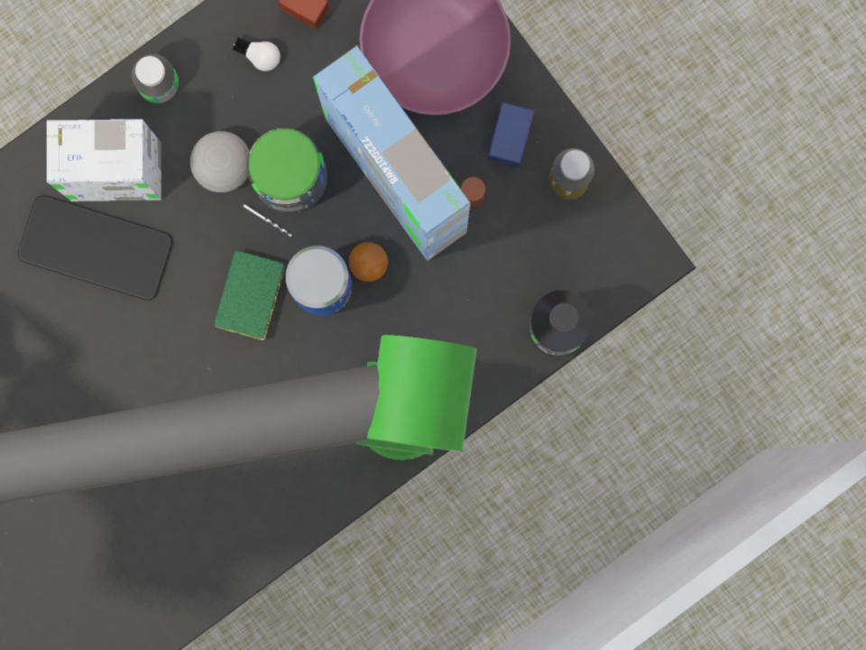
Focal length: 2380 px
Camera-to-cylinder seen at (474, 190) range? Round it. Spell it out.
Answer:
Two hundred fifty-eight centimetres
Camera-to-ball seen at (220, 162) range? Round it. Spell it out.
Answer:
Two hundred fifty-seven centimetres
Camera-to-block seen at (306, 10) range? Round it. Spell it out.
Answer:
Two hundred sixty-one centimetres
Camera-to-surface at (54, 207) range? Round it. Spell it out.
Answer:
Two hundred sixty-three centimetres
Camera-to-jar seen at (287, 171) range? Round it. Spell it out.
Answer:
Two hundred fifty-two centimetres
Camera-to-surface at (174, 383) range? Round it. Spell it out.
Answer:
Two hundred sixty-three centimetres
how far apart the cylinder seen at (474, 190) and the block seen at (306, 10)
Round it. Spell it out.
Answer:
Twenty-seven centimetres
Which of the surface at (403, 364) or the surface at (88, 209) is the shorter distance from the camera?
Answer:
The surface at (403, 364)
